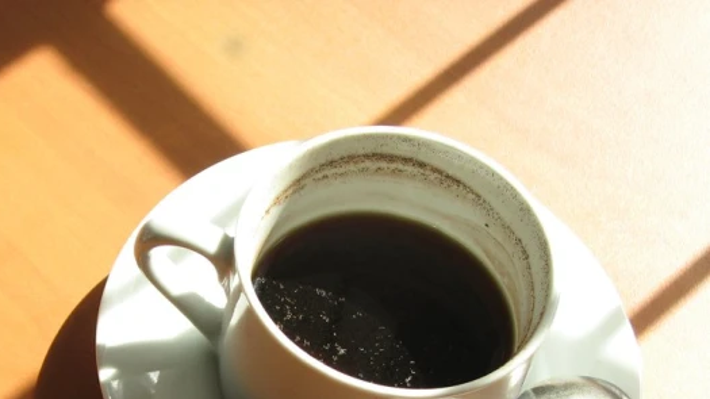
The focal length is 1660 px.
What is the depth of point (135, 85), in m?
0.520
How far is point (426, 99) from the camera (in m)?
0.521
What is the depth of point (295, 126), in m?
0.516
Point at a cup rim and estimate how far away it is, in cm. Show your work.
Location: (377, 387)
Opposite edges: (248, 195), (542, 338)
Apparent size = √((542 - 248)² + (338 - 195)²) = 327 px
Actual size ≈ 7.7 cm
Depth = focal length × actual size / apparent size = 1660 × 7.7 / 327 = 39.1 cm
